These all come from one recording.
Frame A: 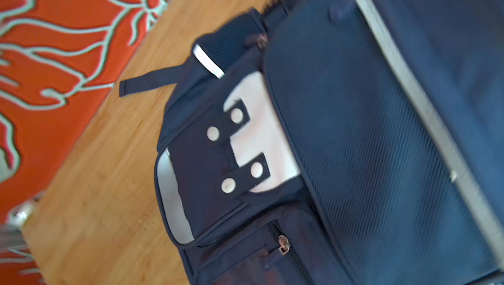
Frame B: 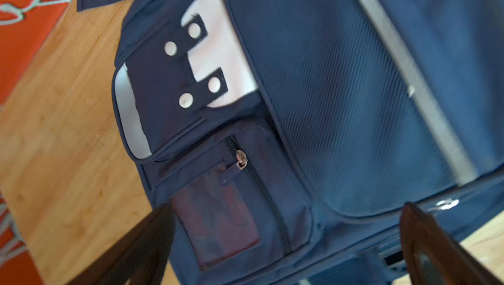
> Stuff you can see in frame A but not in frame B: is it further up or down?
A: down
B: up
B
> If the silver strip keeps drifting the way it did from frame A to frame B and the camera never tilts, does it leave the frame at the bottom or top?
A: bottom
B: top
B
